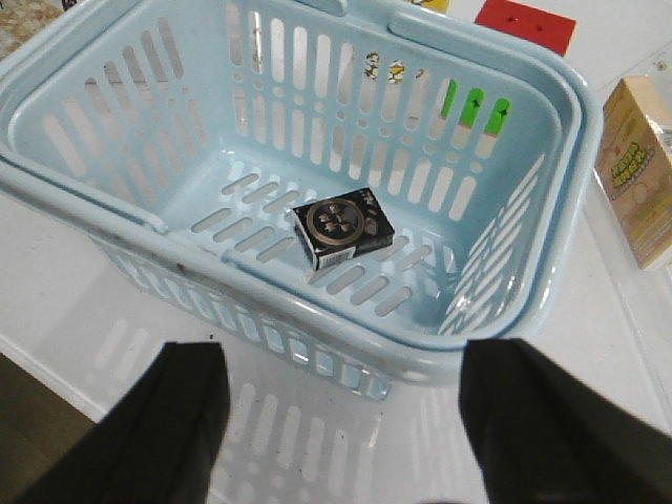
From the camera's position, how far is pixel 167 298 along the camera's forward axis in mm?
403

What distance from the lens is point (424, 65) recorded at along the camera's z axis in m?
0.347

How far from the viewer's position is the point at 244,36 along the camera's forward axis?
39.6cm

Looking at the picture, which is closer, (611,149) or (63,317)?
(63,317)

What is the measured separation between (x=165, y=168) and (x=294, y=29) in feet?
0.520

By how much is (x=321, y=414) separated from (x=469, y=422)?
0.942 feet

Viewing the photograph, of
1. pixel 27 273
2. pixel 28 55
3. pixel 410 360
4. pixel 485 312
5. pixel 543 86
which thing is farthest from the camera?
pixel 27 273

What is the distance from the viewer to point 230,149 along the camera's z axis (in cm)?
49.4

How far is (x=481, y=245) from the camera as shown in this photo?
1.277ft

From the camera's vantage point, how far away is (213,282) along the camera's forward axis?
0.232 meters

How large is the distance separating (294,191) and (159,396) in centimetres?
39.2

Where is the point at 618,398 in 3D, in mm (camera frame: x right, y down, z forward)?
(217, 120, 396)

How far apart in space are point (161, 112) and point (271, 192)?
11.9cm

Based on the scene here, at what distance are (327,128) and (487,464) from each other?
363 millimetres

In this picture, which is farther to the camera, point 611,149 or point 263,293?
point 611,149

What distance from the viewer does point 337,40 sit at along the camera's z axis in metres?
0.362

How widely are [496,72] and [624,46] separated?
402mm

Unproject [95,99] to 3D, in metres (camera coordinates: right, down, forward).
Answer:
(-0.155, -0.092, 0.340)

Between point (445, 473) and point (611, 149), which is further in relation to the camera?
point (611, 149)

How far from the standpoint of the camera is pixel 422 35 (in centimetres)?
33.5

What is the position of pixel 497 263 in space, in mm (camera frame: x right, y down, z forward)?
(94, 13, 297)

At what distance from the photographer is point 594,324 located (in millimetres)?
428

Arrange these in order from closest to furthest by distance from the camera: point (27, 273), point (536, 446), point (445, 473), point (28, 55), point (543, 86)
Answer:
point (536, 446) → point (28, 55) → point (543, 86) → point (445, 473) → point (27, 273)
